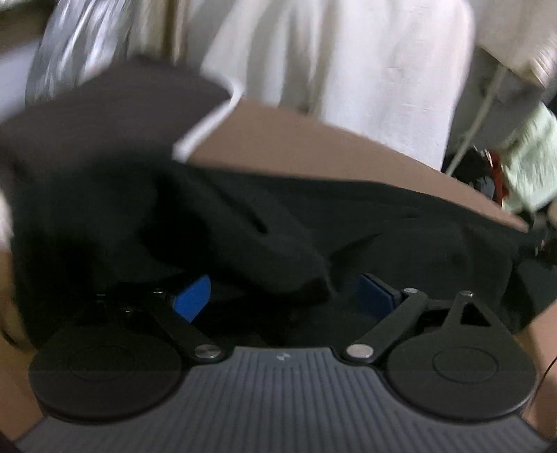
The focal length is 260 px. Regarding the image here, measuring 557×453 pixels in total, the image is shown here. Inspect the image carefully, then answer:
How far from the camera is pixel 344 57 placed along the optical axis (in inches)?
19.17

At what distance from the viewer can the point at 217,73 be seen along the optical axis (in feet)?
1.876

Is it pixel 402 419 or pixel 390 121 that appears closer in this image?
pixel 402 419

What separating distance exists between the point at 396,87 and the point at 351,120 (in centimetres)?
15.0

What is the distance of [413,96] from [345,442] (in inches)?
27.32

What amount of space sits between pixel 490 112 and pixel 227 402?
983mm

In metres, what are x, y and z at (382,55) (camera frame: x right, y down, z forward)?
(0.238, -0.419, 0.480)

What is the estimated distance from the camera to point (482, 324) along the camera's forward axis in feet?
0.232

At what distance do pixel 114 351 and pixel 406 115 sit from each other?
0.696 m

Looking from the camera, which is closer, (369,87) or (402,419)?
(402,419)

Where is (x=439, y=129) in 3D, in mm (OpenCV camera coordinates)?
(418, -271, 559)

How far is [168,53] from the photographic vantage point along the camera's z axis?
664mm

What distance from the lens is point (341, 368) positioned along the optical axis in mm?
60

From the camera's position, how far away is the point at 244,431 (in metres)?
0.042

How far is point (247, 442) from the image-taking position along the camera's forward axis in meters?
0.039

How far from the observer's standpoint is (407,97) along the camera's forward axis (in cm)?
52.9

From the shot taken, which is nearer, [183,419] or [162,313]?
[183,419]
